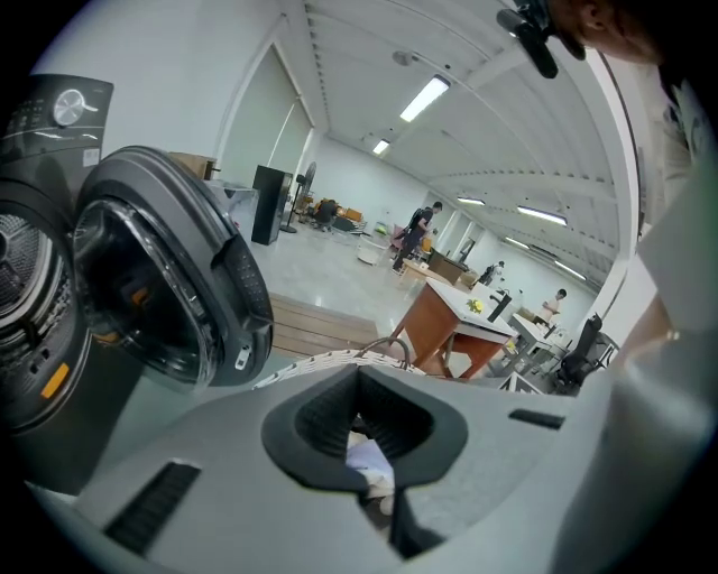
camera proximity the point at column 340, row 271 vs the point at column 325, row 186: point at column 340, row 271
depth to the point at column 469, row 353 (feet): 3
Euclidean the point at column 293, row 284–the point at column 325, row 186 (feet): 14
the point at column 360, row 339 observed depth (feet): 4
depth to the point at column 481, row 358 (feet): 3
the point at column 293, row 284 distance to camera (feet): 6
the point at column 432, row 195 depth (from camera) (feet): 16
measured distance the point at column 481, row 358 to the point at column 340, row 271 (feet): 7
